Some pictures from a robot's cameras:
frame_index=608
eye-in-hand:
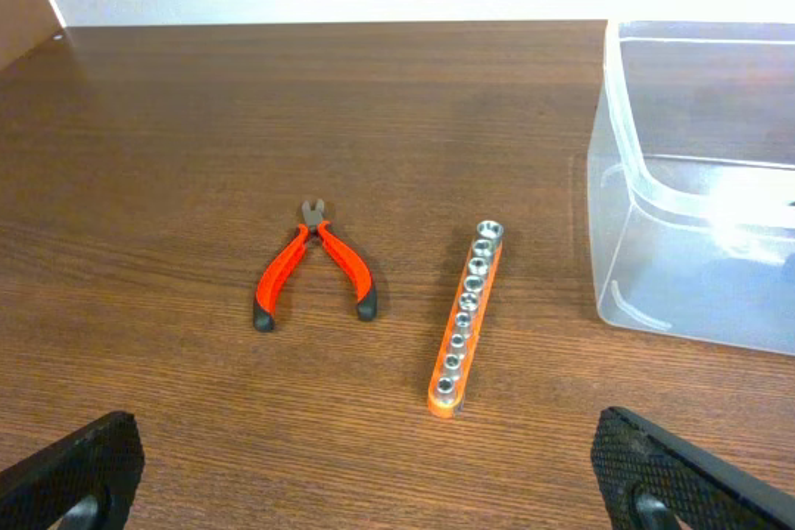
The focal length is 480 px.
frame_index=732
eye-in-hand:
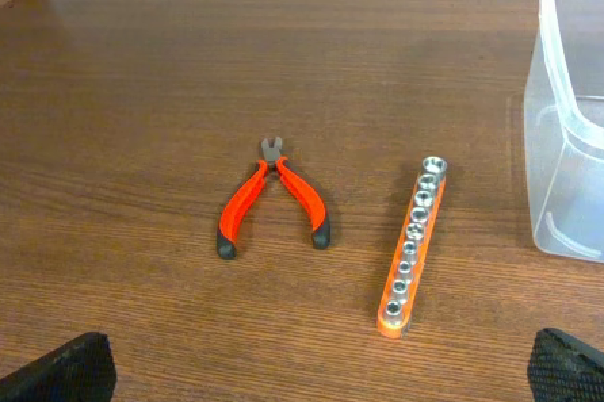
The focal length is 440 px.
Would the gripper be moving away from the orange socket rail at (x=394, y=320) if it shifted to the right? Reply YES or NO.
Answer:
NO
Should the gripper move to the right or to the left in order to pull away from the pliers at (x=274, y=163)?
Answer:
right
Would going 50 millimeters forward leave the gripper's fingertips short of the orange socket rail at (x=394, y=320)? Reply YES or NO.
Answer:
YES
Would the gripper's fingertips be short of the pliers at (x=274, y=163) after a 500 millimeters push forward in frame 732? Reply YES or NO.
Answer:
NO
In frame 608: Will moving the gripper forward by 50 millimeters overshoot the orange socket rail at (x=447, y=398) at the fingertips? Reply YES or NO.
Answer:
NO
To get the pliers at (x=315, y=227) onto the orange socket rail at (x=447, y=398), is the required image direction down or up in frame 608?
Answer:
down
